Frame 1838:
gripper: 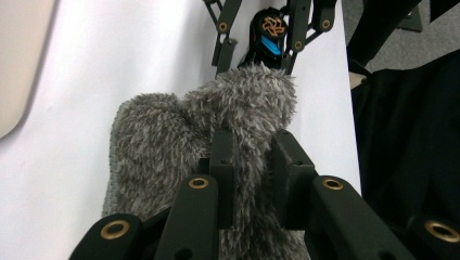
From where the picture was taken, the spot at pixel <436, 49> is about 45in away.
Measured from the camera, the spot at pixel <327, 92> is 9in away.
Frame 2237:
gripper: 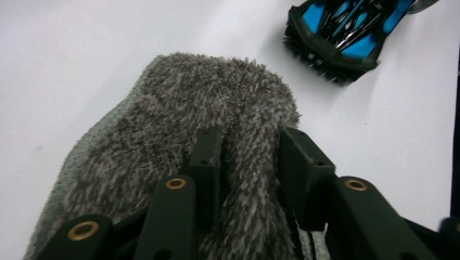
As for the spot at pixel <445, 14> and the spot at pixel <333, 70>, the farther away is the spot at pixel <445, 14>.
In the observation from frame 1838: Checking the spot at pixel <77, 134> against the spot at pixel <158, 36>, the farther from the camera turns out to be the spot at pixel <158, 36>.
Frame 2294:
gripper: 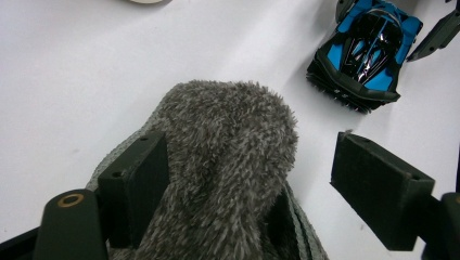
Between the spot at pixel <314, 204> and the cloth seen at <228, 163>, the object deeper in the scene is the spot at pixel <314, 204>.
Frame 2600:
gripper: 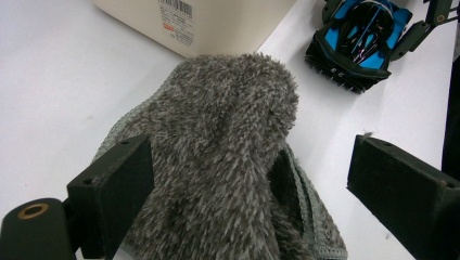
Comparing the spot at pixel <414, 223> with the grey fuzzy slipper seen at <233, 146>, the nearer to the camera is the spot at pixel <414, 223>.
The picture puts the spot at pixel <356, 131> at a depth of 8in.
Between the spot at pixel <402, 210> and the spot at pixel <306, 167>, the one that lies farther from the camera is the spot at pixel <306, 167>.
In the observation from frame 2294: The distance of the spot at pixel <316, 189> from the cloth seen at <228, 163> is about 4in.
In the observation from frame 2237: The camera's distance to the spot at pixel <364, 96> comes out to 7in.
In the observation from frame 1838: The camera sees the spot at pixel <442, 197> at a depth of 9in.
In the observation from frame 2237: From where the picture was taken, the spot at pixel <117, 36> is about 7in away.
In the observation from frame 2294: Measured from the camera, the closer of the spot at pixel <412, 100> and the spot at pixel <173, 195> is the spot at pixel <173, 195>.
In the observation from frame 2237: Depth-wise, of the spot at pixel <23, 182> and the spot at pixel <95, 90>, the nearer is the spot at pixel <23, 182>.
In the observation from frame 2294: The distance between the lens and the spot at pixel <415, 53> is 7in.
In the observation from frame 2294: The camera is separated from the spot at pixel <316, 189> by 7in.
